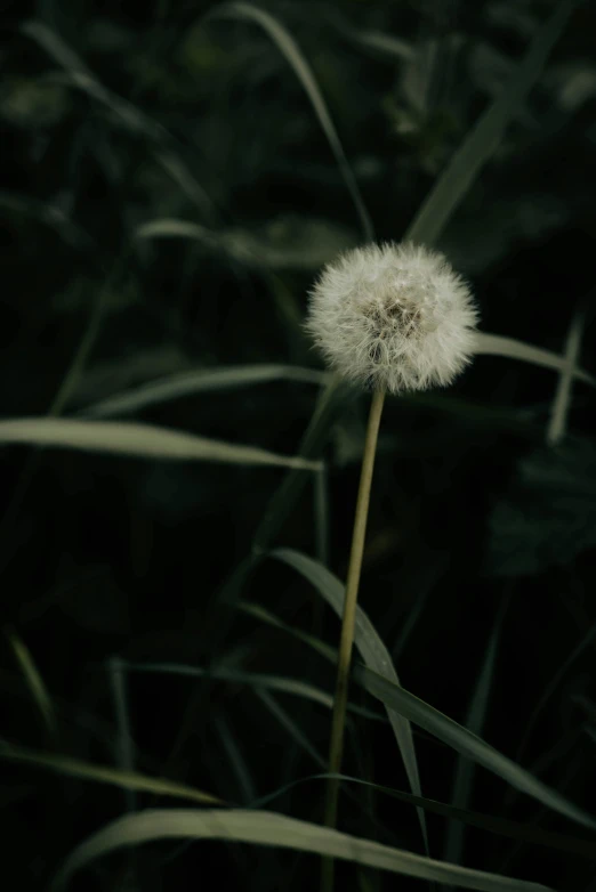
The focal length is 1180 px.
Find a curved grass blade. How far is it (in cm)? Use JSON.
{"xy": [365, 649], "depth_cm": 30.7}
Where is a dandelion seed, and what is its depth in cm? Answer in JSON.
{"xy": [393, 317], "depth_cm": 29.6}
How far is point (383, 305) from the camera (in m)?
0.296
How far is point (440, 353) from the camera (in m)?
0.302
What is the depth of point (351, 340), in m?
0.298
